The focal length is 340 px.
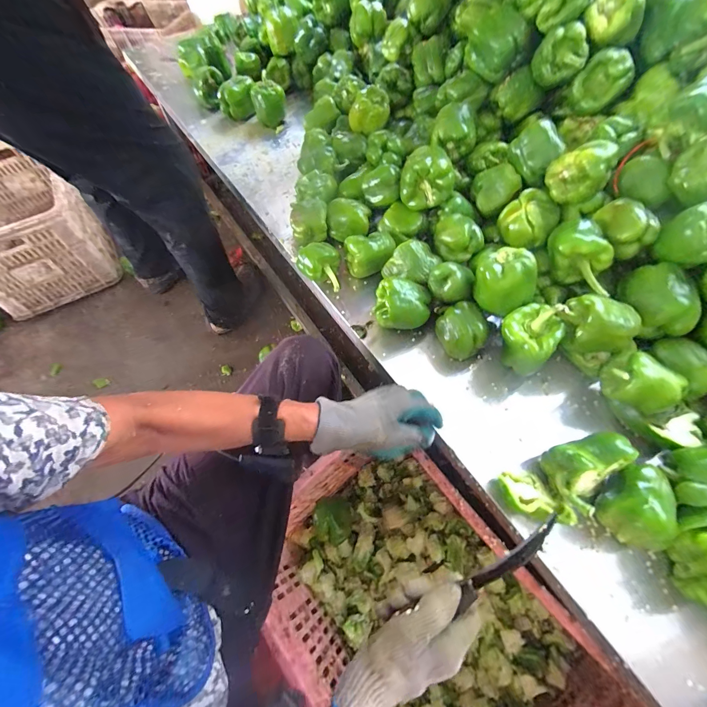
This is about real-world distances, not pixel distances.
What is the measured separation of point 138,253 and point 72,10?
59.0cm

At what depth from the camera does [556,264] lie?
19.07 inches

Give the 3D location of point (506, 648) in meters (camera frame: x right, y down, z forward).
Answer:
(0.254, 0.490, 0.558)

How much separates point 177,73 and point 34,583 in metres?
1.183

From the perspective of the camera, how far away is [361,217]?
0.606m

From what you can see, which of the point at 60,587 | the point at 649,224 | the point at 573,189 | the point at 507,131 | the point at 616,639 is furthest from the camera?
the point at 507,131

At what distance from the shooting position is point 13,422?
24.3 centimetres

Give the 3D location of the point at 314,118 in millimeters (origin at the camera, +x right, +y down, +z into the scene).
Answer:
(-88, -526, 754)

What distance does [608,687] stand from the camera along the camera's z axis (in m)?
0.499

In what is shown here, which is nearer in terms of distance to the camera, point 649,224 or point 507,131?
point 649,224

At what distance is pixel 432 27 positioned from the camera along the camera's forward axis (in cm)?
68.3

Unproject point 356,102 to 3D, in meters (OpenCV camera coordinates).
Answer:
(0.007, -0.507, 0.680)

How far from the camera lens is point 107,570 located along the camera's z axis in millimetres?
279

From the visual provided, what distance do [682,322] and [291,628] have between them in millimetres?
691

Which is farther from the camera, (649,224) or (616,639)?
(649,224)

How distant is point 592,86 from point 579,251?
295 mm

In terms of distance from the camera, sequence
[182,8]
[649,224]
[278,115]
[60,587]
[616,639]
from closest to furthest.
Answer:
[60,587]
[616,639]
[649,224]
[278,115]
[182,8]

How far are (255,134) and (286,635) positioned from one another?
988 millimetres

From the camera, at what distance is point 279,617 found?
0.505m

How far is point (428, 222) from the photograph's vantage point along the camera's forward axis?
612 millimetres

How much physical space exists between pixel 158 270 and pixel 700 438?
47.34 inches

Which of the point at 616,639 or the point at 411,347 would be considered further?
the point at 411,347

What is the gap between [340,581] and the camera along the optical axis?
0.637m
